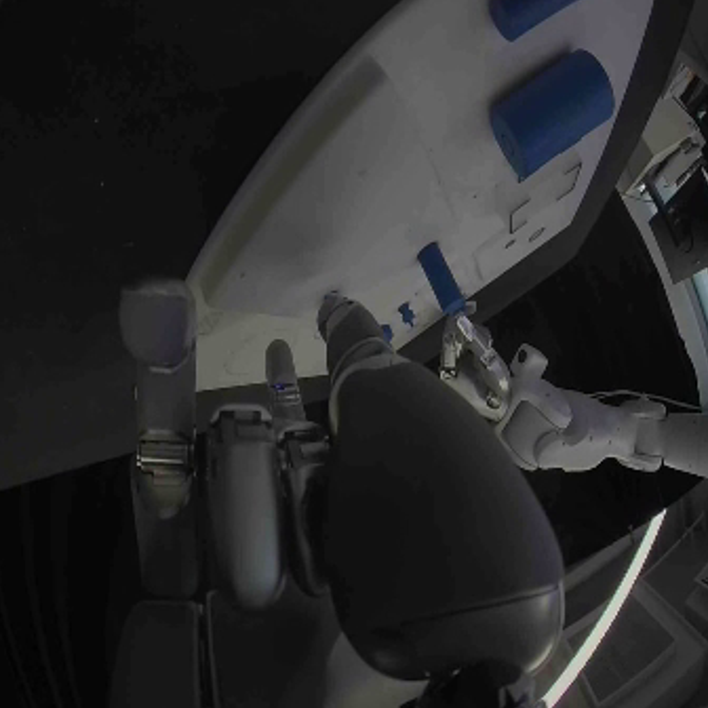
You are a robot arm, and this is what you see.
Let me check the distance from point (371,232) to point (270,266). Report lengths in centimetres. Tell me briefly. distance from point (371,232) to point (270,266) is roughly 5.3 cm
Point (344,209) or point (569,209), which one's closer? Tell me briefly. Between point (569,209) and point (344,209), the one that comes first in depth is point (344,209).
Depth of point (378,76) from the viewer? Report lengths in centimetres. Tell me briefly. Along the camera's viewing axis, point (378,76) is 7.8 cm out.
Say the depth of point (270,266). Report lengths in centimetres. Tell me briefly. Point (270,266) lies at roughly 12.4 cm from the camera.
